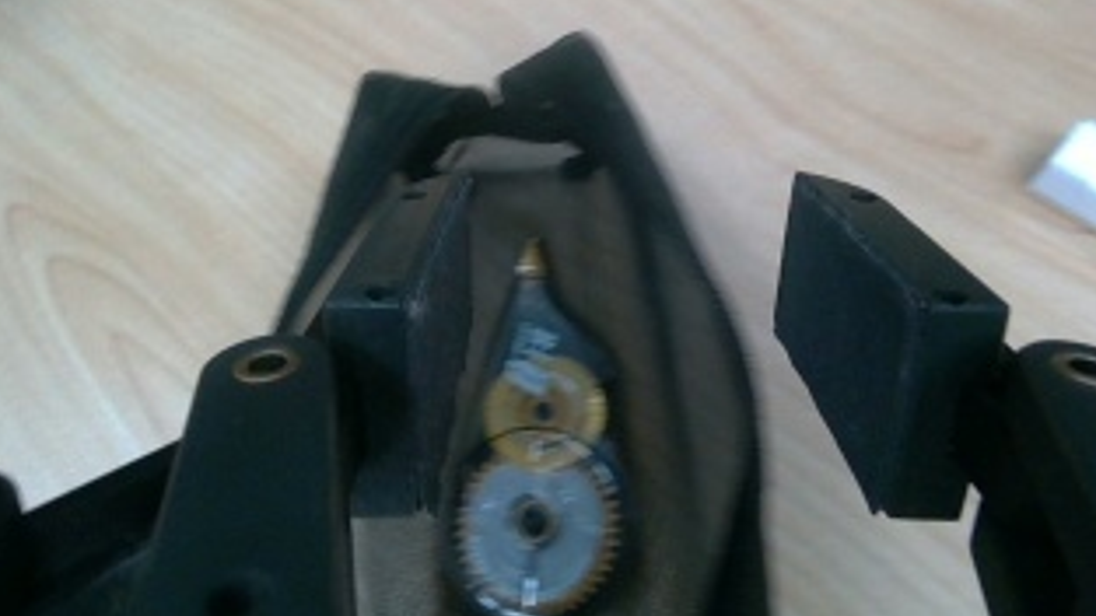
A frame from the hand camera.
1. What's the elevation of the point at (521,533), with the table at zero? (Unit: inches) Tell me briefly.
Its height is 0.7 inches.
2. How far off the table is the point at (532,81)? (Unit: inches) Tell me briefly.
Its height is 2.3 inches.
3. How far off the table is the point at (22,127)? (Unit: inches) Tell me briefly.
Its height is 0.0 inches.
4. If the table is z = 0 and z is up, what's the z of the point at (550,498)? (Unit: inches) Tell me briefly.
It's 0.7 inches up.
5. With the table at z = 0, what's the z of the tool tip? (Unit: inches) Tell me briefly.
I'd estimate 4.5 inches.
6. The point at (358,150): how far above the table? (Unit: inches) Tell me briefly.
It's 2.5 inches up.
